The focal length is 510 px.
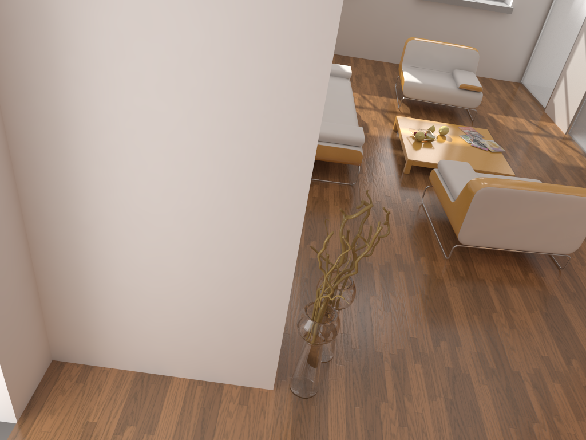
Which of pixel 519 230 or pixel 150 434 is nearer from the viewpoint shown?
pixel 150 434

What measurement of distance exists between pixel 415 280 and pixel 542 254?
47.3 inches

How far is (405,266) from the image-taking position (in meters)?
3.57

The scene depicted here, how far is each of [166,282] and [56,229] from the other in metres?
0.49

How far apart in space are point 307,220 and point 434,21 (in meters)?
4.71

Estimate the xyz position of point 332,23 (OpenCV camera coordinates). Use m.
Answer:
(0.12, -0.60, 1.56)

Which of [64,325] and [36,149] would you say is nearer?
[36,149]

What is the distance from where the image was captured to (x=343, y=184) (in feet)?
14.4

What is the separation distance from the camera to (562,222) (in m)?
3.48

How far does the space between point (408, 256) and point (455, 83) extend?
3124mm

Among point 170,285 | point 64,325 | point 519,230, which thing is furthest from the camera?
point 519,230

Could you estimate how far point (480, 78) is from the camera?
294 inches

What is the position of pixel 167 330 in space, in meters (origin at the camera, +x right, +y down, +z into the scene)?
(-0.59, 0.52, 2.38)

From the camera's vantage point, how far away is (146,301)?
7.48 ft

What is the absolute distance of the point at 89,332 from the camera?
2415mm

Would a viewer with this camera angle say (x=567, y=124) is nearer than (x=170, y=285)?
No

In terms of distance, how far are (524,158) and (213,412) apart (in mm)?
4335

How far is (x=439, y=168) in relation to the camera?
13.2 ft

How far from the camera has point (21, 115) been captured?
1796mm

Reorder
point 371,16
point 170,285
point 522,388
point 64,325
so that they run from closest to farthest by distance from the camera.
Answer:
point 170,285
point 64,325
point 522,388
point 371,16

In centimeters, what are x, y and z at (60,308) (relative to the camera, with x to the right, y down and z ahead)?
(-107, 41, 234)

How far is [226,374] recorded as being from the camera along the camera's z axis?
2.53 meters

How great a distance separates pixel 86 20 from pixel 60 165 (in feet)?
1.87
